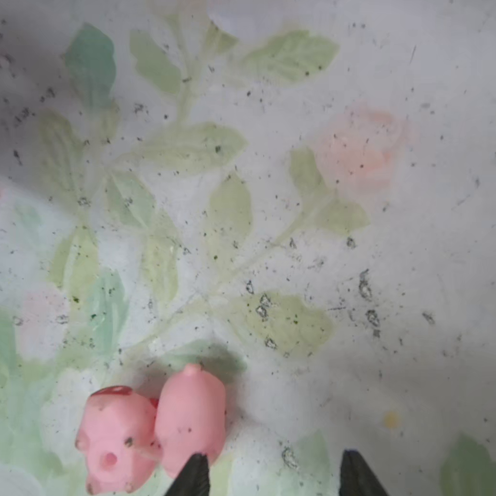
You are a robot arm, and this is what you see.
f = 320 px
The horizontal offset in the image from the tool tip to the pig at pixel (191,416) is 3.4 cm to the left.
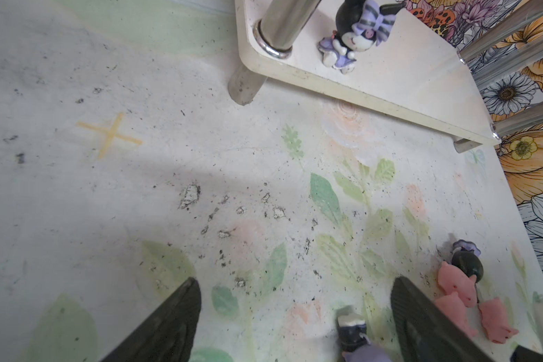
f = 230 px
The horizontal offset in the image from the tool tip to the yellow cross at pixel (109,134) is 11.7 cm to the left.
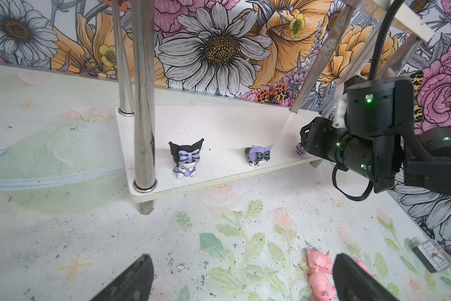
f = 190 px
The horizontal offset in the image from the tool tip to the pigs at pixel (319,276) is 12.8 cm to the right.
